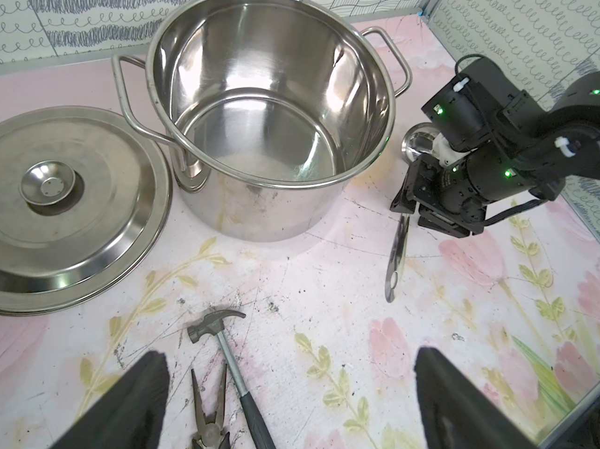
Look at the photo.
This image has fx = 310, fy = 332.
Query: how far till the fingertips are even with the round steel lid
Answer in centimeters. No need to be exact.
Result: 26 cm.
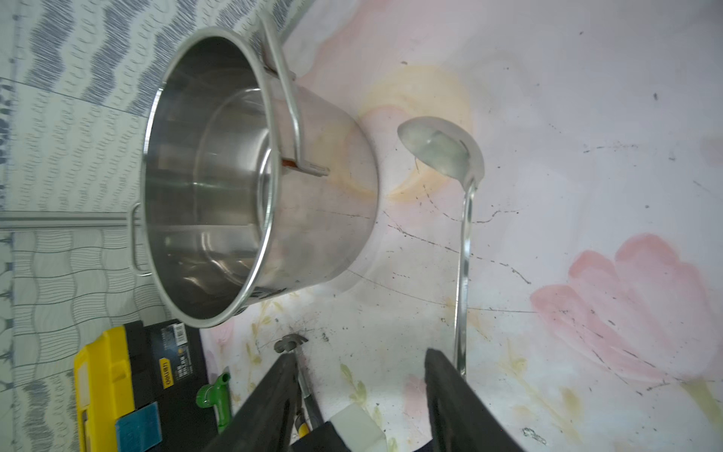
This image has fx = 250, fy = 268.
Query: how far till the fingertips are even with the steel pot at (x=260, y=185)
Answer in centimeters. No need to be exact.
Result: 36 cm.
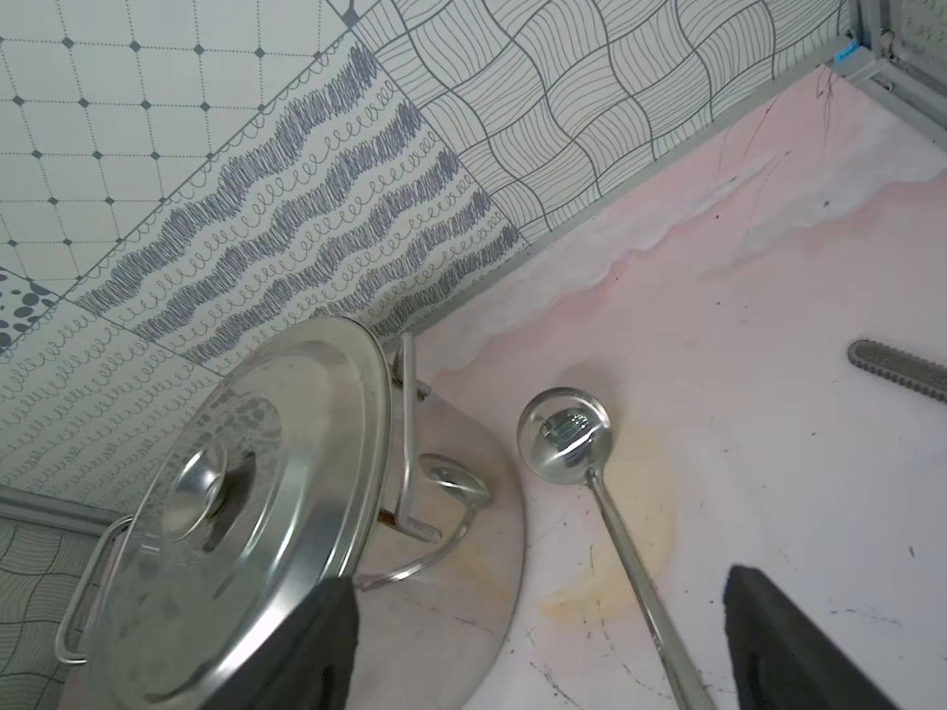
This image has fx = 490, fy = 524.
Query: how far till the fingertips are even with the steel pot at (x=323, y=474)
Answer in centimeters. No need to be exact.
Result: 15 cm.
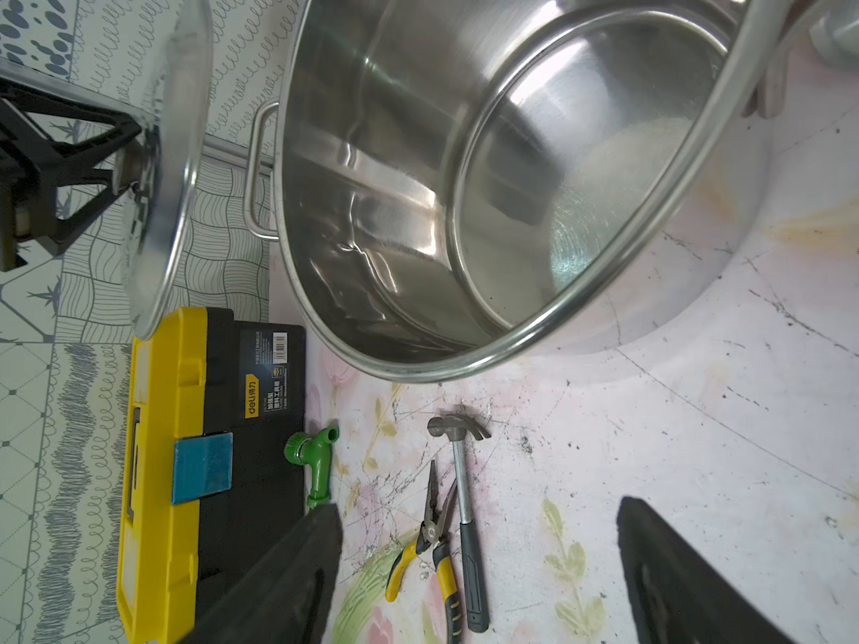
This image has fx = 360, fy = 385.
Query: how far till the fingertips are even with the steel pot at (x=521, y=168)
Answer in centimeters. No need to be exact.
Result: 28 cm.
